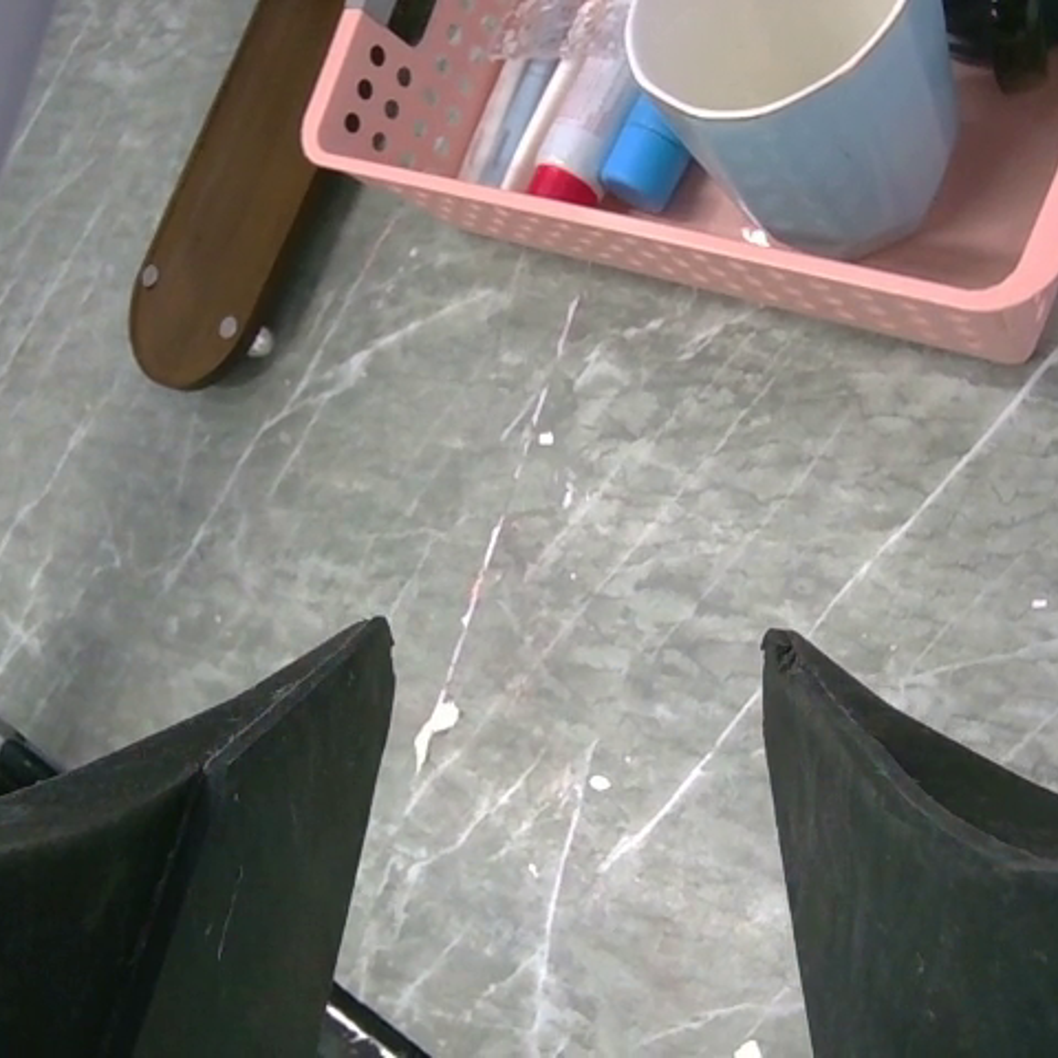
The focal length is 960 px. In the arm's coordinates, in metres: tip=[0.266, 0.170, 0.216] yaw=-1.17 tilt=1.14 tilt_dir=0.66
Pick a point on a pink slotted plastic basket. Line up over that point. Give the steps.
Pink slotted plastic basket: at (957, 292)
Spot straight below the gripper: (894, 687)
Gap right in the image ≈ 0.044 m
Gap up in the image ≈ 0.098 m
Image right, in the arm's axes = (cos(yaw), sin(yaw)) = (cos(-1.17), sin(-1.17)) = (0.390, -0.921)
Image up, in the arm's axes = (-sin(yaw), cos(yaw)) = (0.921, 0.390)
Move = gap right * image right + gap up * image up = 0.044 * (0.390, -0.921) + 0.098 * (0.921, 0.390) = (0.107, -0.002) m
Target = tip + move = (0.266, 0.170) + (0.107, -0.002) = (0.373, 0.168) m
Length of the move = sqrt(0.107^2 + (-0.002)^2) = 0.107 m
Lined up to begin with (within 0.02 m)? 0.107 >= 0.02, so no
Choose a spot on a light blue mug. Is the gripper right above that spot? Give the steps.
Light blue mug: at (781, 115)
Spot straight below the gripper: (894, 687)
Gap right in the image ≈ 0.008 m (as if seen from straight overhead; perspective puts the point's pixel left of the landing spot)
Gap up in the image ≈ 0.143 m
Image right, in the arm's axes = (cos(yaw), sin(yaw)) = (cos(-1.17), sin(-1.17)) = (0.390, -0.921)
Image up, in the arm's axes = (-sin(yaw), cos(yaw)) = (0.921, 0.390)
Move = gap right * image right + gap up * image up = 0.008 * (0.390, -0.921) + 0.143 * (0.921, 0.390) = (0.135, 0.048) m
Target = tip + move = (0.266, 0.170) + (0.135, 0.048) = (0.401, 0.218) m
Length of the move = sqrt(0.135^2 + 0.048^2) = 0.143 m
Lined up (within 0.02 m)? 0.143 >= 0.02, so no
